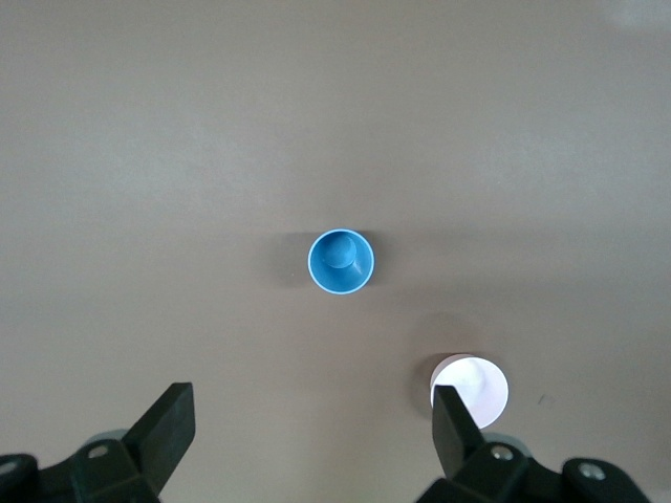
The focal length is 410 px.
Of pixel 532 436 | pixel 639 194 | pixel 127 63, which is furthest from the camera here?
pixel 532 436

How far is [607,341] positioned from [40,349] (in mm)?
901

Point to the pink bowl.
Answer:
(472, 388)

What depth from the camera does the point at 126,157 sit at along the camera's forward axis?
0.587 meters

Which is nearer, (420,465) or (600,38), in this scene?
(600,38)

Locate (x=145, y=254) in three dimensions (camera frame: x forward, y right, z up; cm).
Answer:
(60.8, -29.1, 0.3)

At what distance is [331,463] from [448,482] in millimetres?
655

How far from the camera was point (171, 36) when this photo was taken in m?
0.565

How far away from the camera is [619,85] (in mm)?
598

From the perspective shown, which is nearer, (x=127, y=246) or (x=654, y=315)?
(x=127, y=246)

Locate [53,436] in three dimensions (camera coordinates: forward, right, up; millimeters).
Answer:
(645, -456, -289)

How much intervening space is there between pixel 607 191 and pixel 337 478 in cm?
63.2

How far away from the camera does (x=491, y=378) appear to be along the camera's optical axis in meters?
0.625

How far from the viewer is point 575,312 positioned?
647 mm

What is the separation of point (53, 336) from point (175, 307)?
0.195 metres

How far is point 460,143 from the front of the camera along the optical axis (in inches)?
23.69

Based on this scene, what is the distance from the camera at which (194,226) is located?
0.605 metres

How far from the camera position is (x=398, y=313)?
0.636 meters
